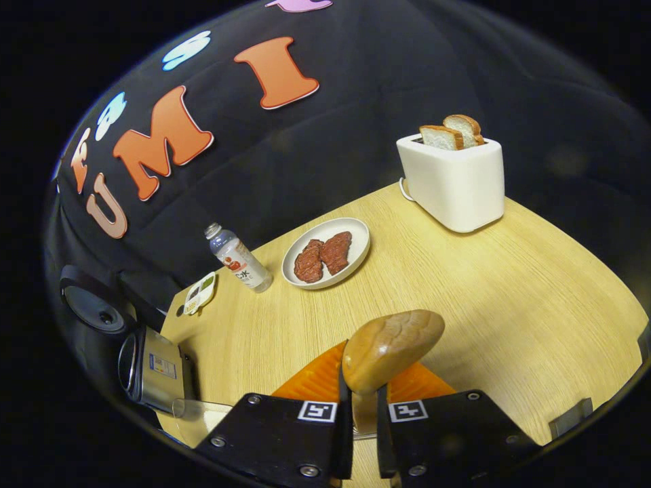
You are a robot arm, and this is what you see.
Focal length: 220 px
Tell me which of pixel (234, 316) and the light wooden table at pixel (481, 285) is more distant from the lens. Farther: pixel (234, 316)
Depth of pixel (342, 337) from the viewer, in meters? I'd say 0.296 m.
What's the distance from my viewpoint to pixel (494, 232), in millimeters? Depth: 293 mm.
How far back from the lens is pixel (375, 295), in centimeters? Close to 32.8 cm.
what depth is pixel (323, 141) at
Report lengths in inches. It's roughly 21.7 in from the lens.
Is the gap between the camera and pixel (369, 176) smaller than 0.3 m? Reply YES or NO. NO
